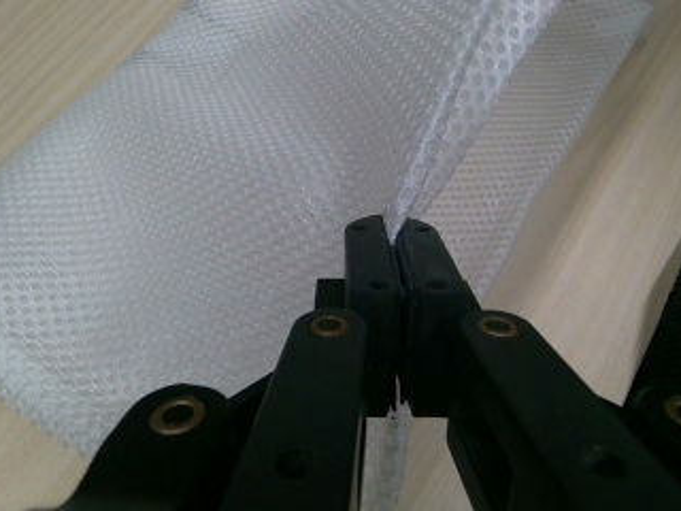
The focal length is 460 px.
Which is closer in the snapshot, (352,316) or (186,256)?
(352,316)

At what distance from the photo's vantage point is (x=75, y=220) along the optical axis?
0.608ft

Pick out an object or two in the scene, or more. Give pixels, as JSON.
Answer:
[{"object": "white mesh cloth", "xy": [224, 182]}]

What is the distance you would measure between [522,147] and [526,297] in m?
0.069

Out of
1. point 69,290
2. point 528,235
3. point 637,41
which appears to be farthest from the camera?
point 637,41

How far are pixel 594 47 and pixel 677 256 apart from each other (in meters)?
0.110

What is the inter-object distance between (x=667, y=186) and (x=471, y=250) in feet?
0.326

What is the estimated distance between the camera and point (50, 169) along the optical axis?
0.194m

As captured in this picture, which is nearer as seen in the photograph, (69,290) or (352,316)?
(352,316)

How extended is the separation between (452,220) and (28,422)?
18.3 centimetres

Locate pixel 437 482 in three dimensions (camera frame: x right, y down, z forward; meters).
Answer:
(0.036, 0.084, 0.169)

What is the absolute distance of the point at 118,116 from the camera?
8.12 inches

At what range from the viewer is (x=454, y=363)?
3.14 inches

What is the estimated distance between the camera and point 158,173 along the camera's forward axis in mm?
191

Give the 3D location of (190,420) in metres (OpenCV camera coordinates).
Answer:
(-0.020, 0.022, 0.061)

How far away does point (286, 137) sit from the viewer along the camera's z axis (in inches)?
7.26

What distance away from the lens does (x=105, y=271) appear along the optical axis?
7.03 inches

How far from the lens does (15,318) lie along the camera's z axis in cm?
16.8
